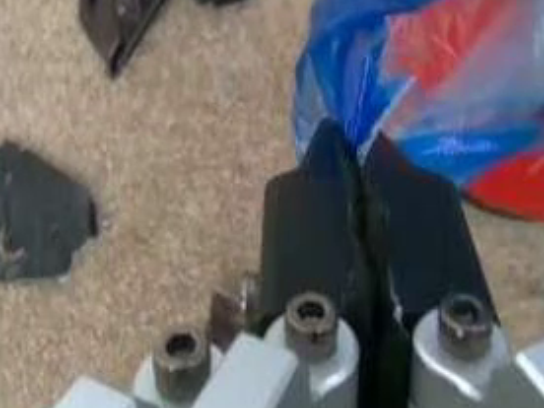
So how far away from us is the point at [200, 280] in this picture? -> Depth: 33.4 centimetres.
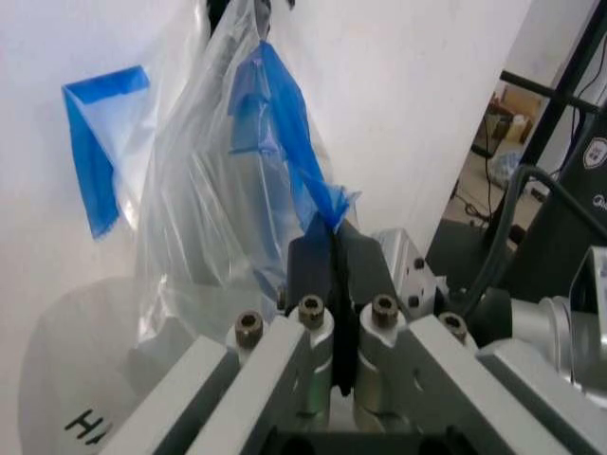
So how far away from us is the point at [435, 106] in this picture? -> Depth: 49.8 centimetres.
